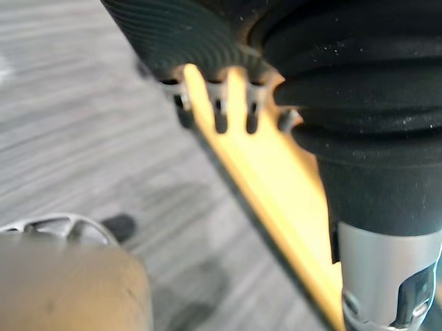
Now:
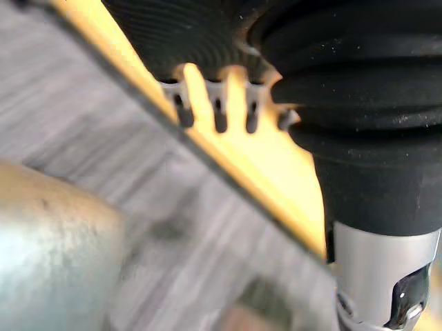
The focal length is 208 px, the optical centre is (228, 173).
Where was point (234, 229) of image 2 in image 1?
[269, 281]
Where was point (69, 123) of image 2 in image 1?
[157, 157]
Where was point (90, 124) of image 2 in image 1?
[171, 160]
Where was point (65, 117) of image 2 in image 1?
[155, 152]
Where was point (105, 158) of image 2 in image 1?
[174, 188]
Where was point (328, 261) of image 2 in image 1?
on the gripper
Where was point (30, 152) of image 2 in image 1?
[126, 173]
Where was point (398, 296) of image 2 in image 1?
on the gripper
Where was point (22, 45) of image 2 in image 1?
[141, 98]
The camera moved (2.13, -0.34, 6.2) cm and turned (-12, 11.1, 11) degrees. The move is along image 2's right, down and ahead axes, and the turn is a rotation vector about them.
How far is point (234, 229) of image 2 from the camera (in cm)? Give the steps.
In image 1: (269, 281)
Lens distortion: small
Corrected for the turn = (269, 281) rotated by (12, -11.1, -11) degrees = (241, 224)
Parallax in x = 241 - 234 = 7 px, too small to triangulate
Depth by eye ≈ 56.7 cm
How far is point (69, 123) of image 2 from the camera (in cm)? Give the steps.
In image 1: (157, 157)
Lens distortion: small
Corrected for the turn = (157, 157) rotated by (12, -11.1, -11) degrees = (98, 128)
Parallax in x = 98 - 69 = 29 px
Pixels from centre = 98 - 228 = -130 px
Depth = (focal length * move right - pixels from centre * move ahead) / parallax = (208 * 2.13 - (-130) * 6.2) / 29 = (443.04 - (-806)) / 29 = 1249.04 / 29 = 43.1 cm
